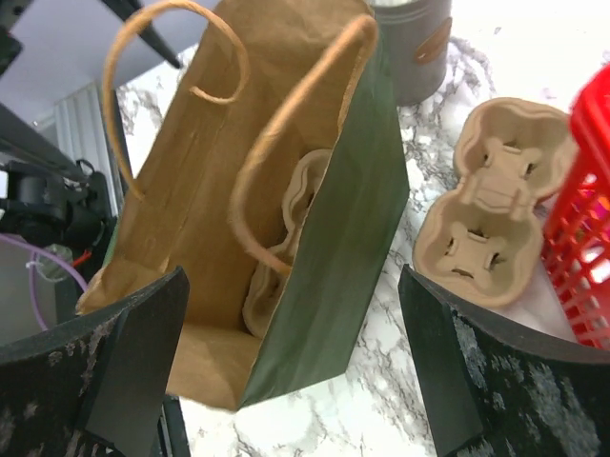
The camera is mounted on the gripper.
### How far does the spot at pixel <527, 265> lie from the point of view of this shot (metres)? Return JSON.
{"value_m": 0.333}

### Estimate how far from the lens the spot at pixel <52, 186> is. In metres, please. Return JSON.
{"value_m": 0.456}

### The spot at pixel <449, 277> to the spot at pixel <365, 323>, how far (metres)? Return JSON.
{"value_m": 0.111}

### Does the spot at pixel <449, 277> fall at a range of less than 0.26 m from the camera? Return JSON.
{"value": false}

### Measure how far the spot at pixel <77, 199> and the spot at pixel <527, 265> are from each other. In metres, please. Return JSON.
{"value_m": 0.592}

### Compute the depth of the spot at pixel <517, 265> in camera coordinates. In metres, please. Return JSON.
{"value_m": 0.338}

